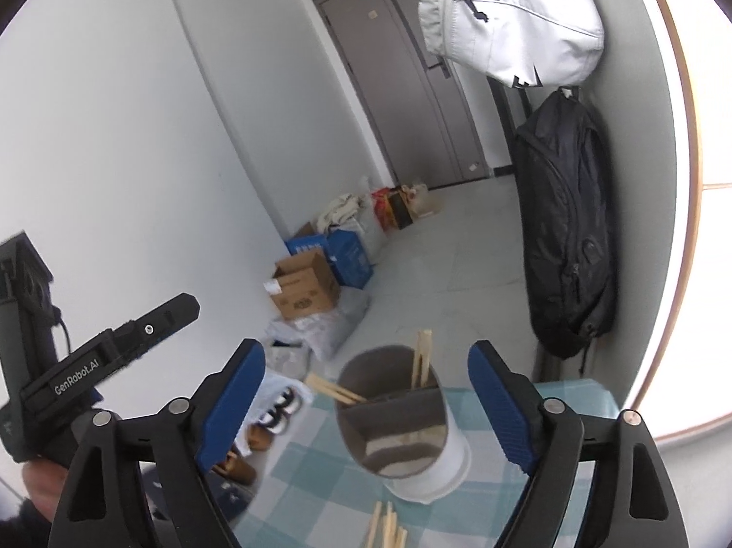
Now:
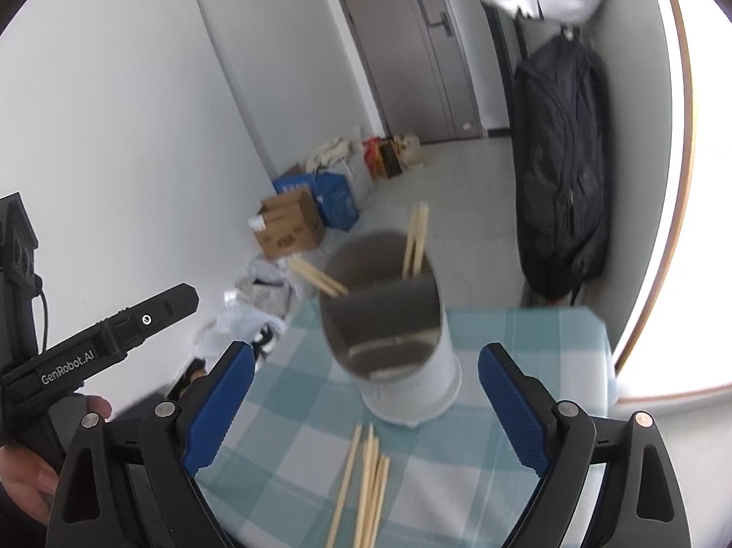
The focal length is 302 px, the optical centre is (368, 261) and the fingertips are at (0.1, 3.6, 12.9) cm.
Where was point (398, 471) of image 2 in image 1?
[414, 541]
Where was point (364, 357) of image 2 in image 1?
[379, 456]
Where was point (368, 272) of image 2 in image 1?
[379, 384]
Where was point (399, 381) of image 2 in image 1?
[412, 476]
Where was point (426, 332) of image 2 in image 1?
[435, 431]
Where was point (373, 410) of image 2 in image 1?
[391, 490]
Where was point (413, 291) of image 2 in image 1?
[421, 398]
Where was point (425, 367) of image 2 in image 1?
[435, 462]
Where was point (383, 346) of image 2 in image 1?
[396, 445]
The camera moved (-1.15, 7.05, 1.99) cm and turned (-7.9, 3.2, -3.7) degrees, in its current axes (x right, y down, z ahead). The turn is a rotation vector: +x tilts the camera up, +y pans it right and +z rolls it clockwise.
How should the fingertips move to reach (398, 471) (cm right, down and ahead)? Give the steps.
In image 1: (414, 541)
Lens distortion: too large to triangulate
Depth ≈ 24.2 cm
Right of the camera ≈ 2.9 cm
Down from the camera ≈ 20.6 cm
From the fingertips = (right, down, depth) − fingertips = (2.9, 20.6, 24.2) − (0.1, 3.6, 12.9) = (2.8, 17.0, 11.3) cm
Would the fingertips close on that exact spot? no
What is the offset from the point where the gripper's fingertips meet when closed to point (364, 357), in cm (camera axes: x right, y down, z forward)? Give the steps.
In image 1: (379, 456)
Lens distortion: too large to triangulate
Depth ≈ 25.2 cm
Right of the camera ≈ -0.4 cm
Down from the camera ≈ 8.3 cm
From the fingertips = (right, down, depth) − fingertips = (-0.4, 8.3, 25.2) − (0.1, 3.6, 12.9) = (-0.5, 4.7, 12.3) cm
Would the fingertips close on that exact spot? no
